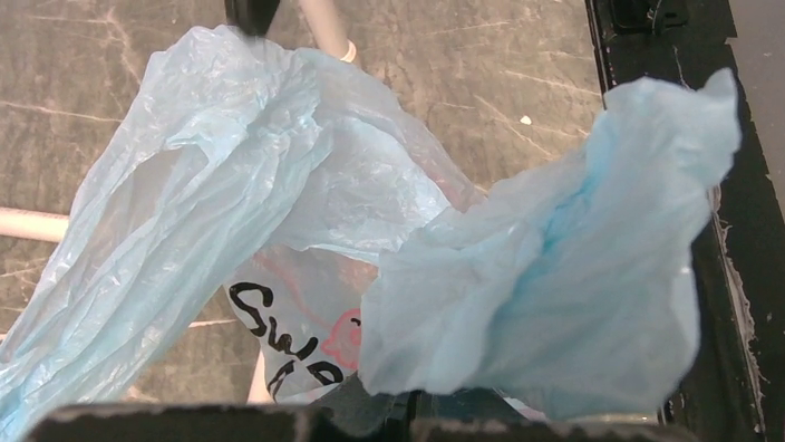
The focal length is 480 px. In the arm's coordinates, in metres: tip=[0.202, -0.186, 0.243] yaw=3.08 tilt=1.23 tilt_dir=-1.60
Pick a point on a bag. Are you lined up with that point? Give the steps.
Bag: at (535, 301)
Spot straight below the gripper: (471, 395)
Gap right in the image ≈ 0.029 m
Gap up in the image ≈ -0.005 m, after correcting for the viewing angle (in raw pixels, the point is above the landing spot)
Image right, in the arm's axes = (cos(yaw), sin(yaw)) = (cos(3.08), sin(3.08)) = (-0.998, 0.062)
Image up, in the arm's axes = (-sin(yaw), cos(yaw)) = (-0.062, -0.998)
Move = gap right × image right + gap up × image up = 0.029 × (-0.998, 0.062) + (-0.005) × (-0.062, -0.998) = (-0.029, 0.007) m
New position = tip + move = (0.202, -0.186) + (-0.029, 0.007) = (0.173, -0.179) m
Length of the move = √((-0.029)² + 0.007²) = 0.030 m
Lined up (within 0.02 m)? 0.030 ≥ 0.02, so no
